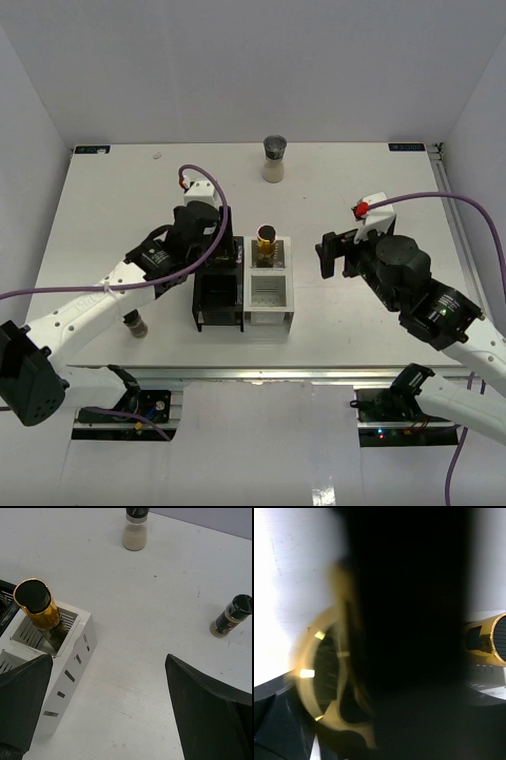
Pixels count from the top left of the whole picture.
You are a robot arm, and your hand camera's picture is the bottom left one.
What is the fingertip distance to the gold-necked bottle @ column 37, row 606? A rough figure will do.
6 inches
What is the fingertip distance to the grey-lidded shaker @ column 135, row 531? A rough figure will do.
17 inches
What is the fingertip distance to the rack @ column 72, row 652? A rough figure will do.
6 inches
